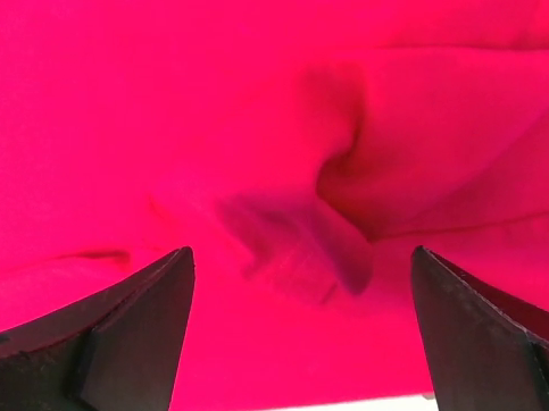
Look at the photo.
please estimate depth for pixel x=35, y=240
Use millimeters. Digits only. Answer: 239
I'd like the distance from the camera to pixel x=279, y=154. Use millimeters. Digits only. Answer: 171
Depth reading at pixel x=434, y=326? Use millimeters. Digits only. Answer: 122
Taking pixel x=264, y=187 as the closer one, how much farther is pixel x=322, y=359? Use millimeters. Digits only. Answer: 34
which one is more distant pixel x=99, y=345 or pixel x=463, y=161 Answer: pixel x=463, y=161
